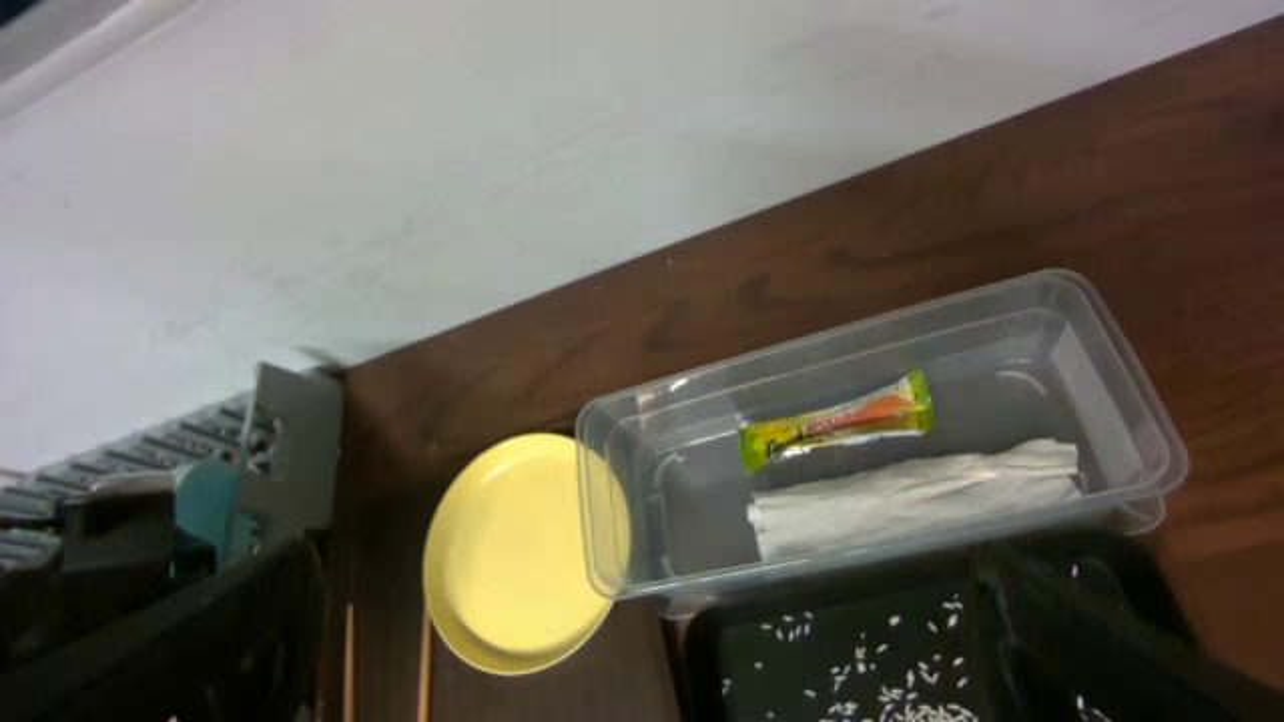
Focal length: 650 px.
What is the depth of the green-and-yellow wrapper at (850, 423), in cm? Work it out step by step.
Real size ≈ 13.4 cm
Opposite edges: (742, 458), (930, 398)
Apparent size = √((930 - 742)² + (458 - 398)²) = 197 px
Distance from the camera = focal length · real size / apparent size = 650 · 13.4 / 197 = 44.2 cm
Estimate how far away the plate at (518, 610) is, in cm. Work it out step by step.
Real size ≈ 18.3 cm
Opposite edges: (485, 452), (534, 671)
Apparent size = √((534 - 485)² + (671 - 452)²) = 224 px
Distance from the camera = focal length · real size / apparent size = 650 · 18.3 / 224 = 53.1 cm
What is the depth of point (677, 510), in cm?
49.6
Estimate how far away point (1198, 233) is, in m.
0.440
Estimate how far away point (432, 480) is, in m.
0.604
